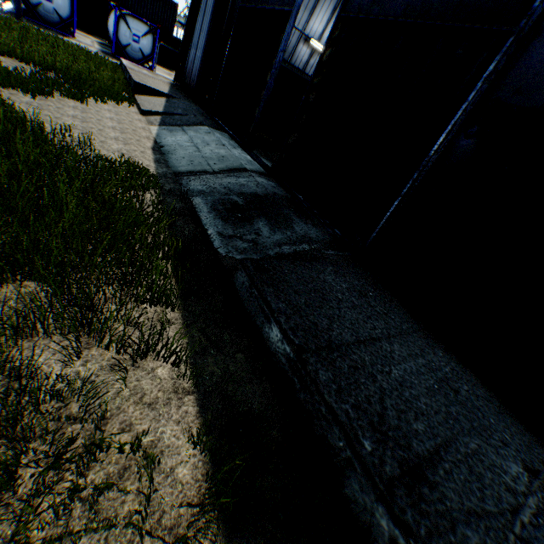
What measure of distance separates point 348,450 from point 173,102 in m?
15.6

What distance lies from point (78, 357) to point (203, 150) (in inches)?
322

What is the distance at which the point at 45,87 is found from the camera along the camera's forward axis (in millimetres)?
8820

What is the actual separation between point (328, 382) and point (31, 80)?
485 inches

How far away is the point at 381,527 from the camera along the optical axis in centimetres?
230

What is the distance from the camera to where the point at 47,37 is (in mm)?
14078

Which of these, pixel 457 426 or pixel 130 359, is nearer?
pixel 130 359

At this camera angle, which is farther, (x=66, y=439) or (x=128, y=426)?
(x=128, y=426)

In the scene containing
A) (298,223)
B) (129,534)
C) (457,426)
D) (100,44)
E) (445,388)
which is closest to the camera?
(129,534)

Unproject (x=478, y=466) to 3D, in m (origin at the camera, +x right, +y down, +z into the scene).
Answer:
(2.20, 2.07, 2.90)

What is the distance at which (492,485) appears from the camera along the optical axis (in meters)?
2.78

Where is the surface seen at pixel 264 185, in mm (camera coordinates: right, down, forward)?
(-210, -2508, 7906)

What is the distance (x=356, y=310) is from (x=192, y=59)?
62.7 ft

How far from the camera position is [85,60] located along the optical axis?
12781mm

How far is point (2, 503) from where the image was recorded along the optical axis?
1855 millimetres

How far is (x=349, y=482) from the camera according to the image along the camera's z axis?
257 centimetres

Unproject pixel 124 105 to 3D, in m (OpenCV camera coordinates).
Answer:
(-6.08, -6.85, 11.22)

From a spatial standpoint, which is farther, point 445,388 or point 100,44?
point 100,44

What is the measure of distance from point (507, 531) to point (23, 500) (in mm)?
3877

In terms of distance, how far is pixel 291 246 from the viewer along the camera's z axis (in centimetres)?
573

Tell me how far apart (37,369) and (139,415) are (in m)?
0.98

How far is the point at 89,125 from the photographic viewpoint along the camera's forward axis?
795 centimetres

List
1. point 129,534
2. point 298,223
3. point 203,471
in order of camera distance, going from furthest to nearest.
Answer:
point 298,223, point 203,471, point 129,534
